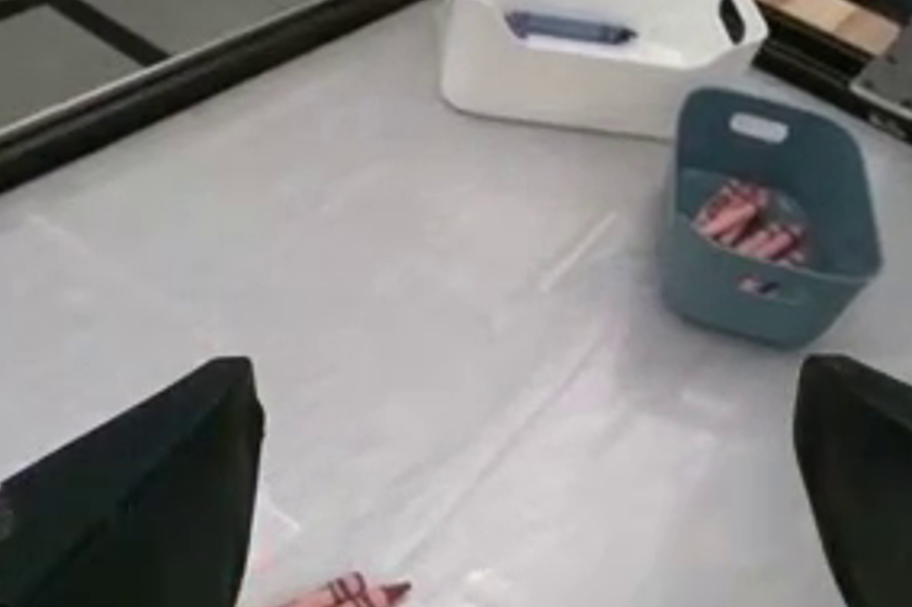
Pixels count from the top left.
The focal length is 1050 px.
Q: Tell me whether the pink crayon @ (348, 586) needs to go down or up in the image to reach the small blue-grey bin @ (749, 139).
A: up
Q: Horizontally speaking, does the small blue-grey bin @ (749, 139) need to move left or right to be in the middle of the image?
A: left
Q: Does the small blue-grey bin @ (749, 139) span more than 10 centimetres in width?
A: yes
